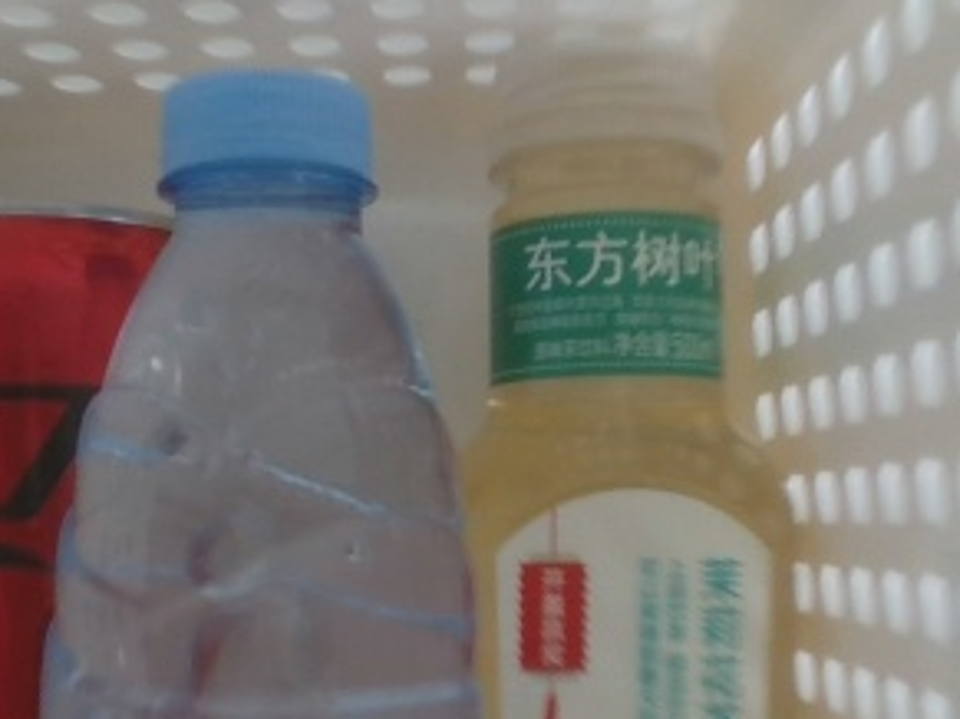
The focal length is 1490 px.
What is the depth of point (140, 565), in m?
0.21
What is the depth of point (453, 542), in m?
0.23
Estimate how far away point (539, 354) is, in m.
0.25
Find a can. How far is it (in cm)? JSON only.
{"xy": [11, 281], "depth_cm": 26.3}
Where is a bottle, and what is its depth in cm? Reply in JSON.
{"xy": [262, 681], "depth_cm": 20.7}
